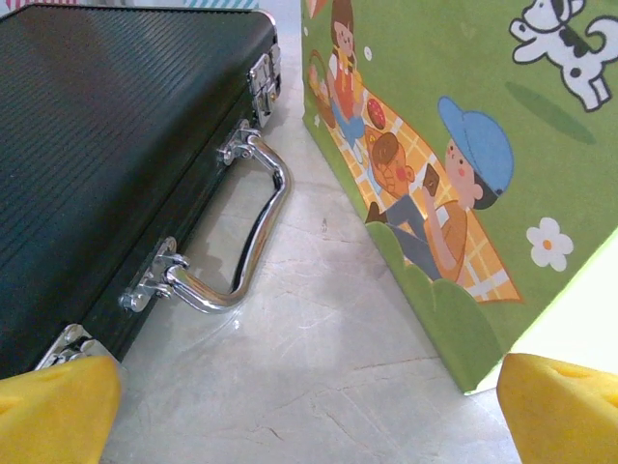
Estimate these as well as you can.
point (106, 363) camera distance (cm) = 8.9
d(point (70, 280), point (106, 363)) (cm) = 4.6
closest to lens, point (547, 159) or point (90, 41) = point (547, 159)
